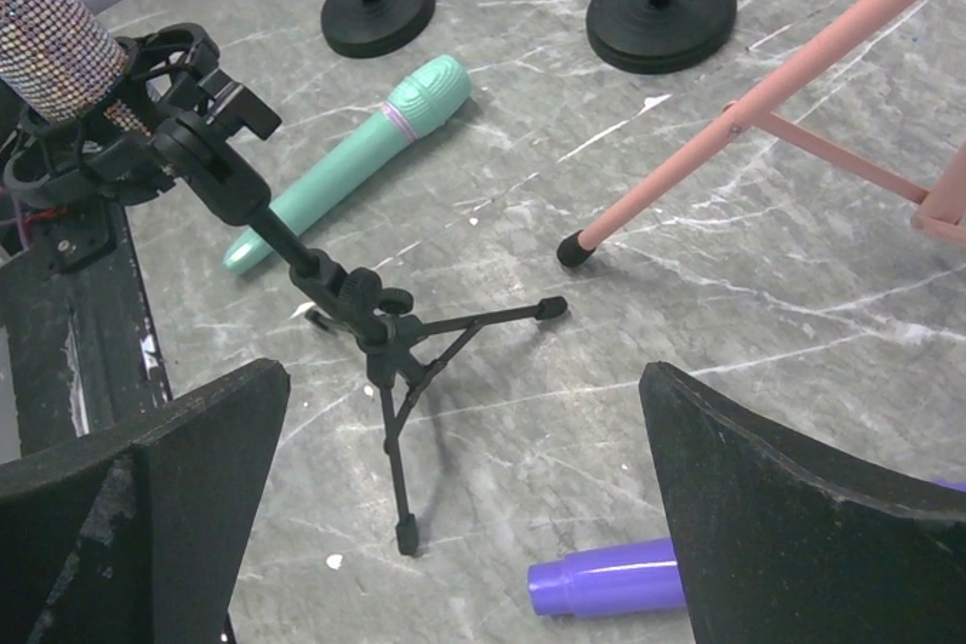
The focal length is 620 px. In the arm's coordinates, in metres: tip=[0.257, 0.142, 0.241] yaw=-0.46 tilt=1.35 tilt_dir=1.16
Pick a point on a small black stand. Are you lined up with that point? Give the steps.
Small black stand: at (662, 4)
Spot straight below the gripper: (568, 513)
Error right in the image ~ 0.099 m
Error up in the image ~ 0.368 m
Image right, in the arm's axes = (cos(yaw), sin(yaw)) = (cos(-0.46), sin(-0.46)) = (0.896, -0.444)
Image up, in the arm's axes = (-sin(yaw), cos(yaw)) = (0.444, 0.896)
Move = error right * image right + error up * image up = 0.099 * (0.896, -0.444) + 0.368 * (0.444, 0.896) = (0.252, 0.286) m
Goal = tip + move = (0.257, 0.142) + (0.252, 0.286) = (0.509, 0.428) m
Length of the move = sqrt(0.252**2 + 0.286**2) = 0.381 m
Lined up (within 0.02 m)? 0.381 >= 0.02, so no
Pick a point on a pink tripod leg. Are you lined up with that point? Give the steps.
Pink tripod leg: at (830, 47)
Spot straight below the gripper: (568, 513)
Error right in the image ~ 0.131 m
Error up in the image ~ 0.144 m
Image right, in the arm's axes = (cos(yaw), sin(yaw)) = (cos(-0.46), sin(-0.46)) = (0.896, -0.444)
Image up, in the arm's axes = (-sin(yaw), cos(yaw)) = (0.444, 0.896)
Move = error right * image right + error up * image up = 0.131 * (0.896, -0.444) + 0.144 * (0.444, 0.896) = (0.181, 0.071) m
Goal = tip + move = (0.257, 0.142) + (0.181, 0.071) = (0.438, 0.213) m
Length of the move = sqrt(0.181**2 + 0.071**2) = 0.194 m
Lined up (within 0.02 m)? 0.194 >= 0.02, so no
